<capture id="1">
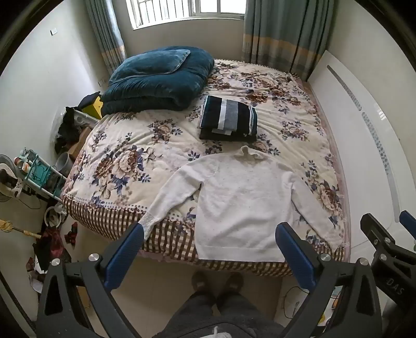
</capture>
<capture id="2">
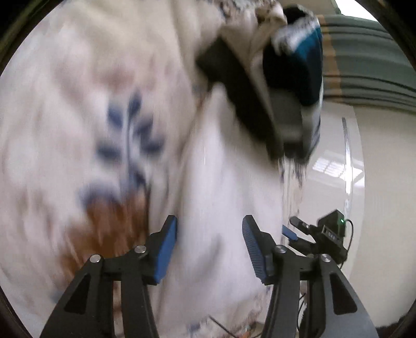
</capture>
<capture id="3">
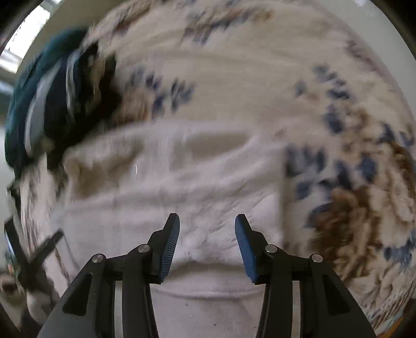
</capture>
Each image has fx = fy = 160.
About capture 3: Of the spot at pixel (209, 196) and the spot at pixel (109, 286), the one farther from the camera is the spot at pixel (209, 196).
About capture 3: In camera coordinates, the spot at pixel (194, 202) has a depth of six inches.
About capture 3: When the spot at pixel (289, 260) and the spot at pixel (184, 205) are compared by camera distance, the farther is the spot at pixel (184, 205).
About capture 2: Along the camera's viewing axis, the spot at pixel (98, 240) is four inches out.
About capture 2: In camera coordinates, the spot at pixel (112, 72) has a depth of four inches.
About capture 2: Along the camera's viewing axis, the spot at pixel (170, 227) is four inches out.
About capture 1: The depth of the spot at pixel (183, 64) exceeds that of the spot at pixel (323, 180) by seven inches.
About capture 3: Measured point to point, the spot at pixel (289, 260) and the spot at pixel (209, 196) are four inches apart.
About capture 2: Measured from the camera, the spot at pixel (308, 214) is thirty-five inches away.
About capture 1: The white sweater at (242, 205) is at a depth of twenty-six inches.
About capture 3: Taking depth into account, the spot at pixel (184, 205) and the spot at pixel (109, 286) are four inches apart.
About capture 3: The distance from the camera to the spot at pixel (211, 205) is six inches.
